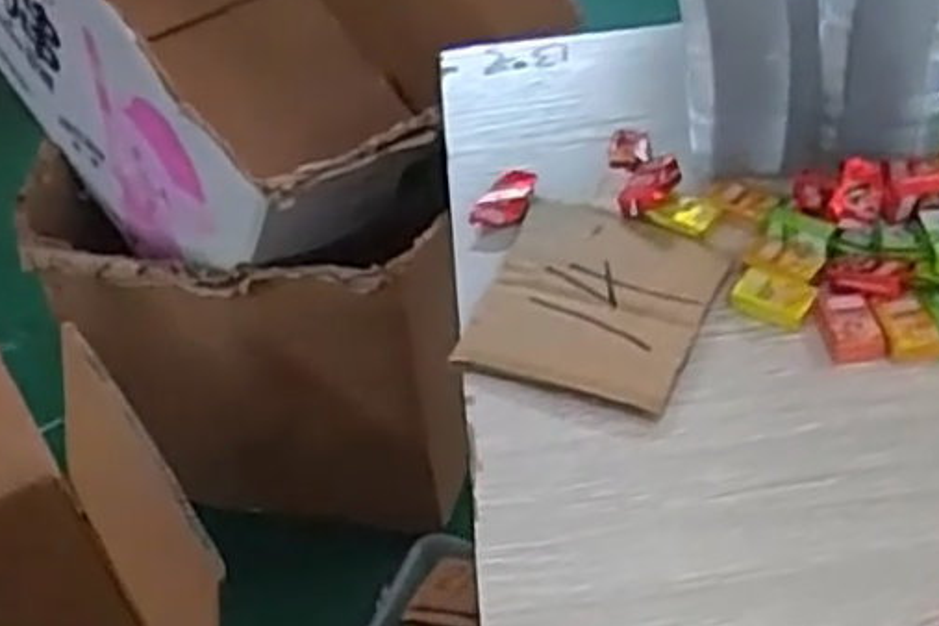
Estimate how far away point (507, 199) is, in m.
0.472
